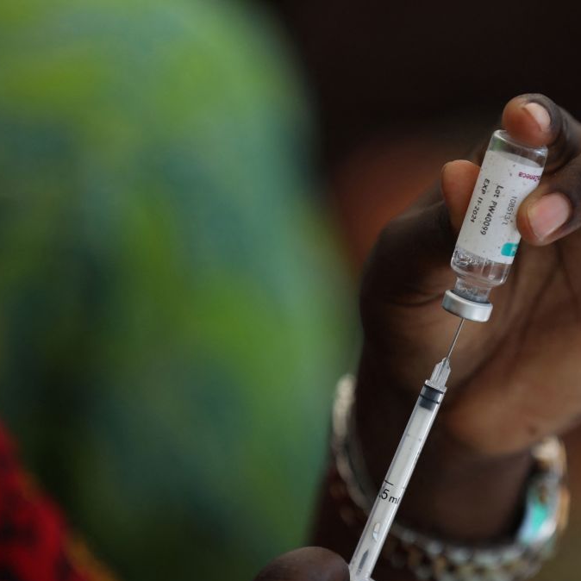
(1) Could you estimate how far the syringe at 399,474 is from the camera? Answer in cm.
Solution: 39.1 centimetres
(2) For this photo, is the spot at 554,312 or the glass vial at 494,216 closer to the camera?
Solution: the glass vial at 494,216
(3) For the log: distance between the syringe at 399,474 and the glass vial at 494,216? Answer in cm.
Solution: 7.3 centimetres
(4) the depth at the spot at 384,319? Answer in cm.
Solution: 41.8 centimetres
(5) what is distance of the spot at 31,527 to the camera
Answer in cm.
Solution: 48.0 centimetres
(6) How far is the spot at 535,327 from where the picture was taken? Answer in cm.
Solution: 44.5 centimetres
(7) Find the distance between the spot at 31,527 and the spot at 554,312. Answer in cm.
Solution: 18.5 centimetres
